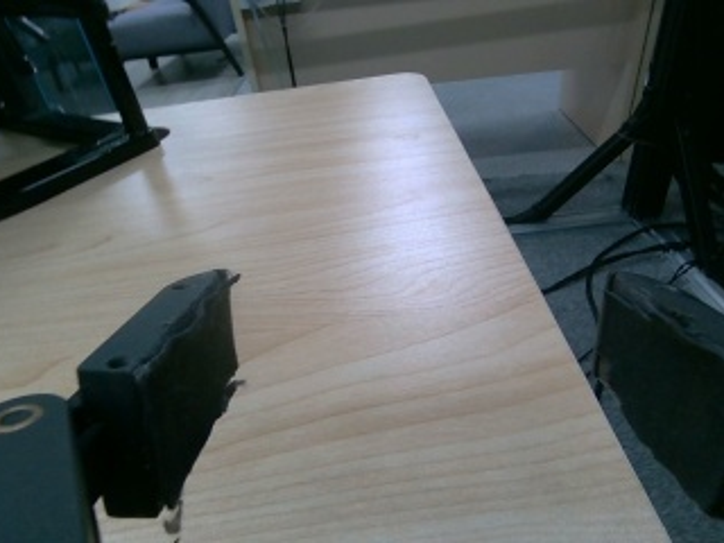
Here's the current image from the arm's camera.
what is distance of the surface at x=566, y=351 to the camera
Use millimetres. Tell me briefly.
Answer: The surface at x=566, y=351 has a depth from the camera of 174 mm.
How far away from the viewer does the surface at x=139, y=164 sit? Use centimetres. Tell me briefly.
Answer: Looking through the camera, the surface at x=139, y=164 is about 37 cm away.
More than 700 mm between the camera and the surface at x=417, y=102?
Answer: no
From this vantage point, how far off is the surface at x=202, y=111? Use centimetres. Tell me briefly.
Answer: In camera coordinates, the surface at x=202, y=111 has a depth of 46 cm.
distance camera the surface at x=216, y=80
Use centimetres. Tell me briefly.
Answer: From the lens, the surface at x=216, y=80 is about 314 cm away.
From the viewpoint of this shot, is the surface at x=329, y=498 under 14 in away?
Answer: yes
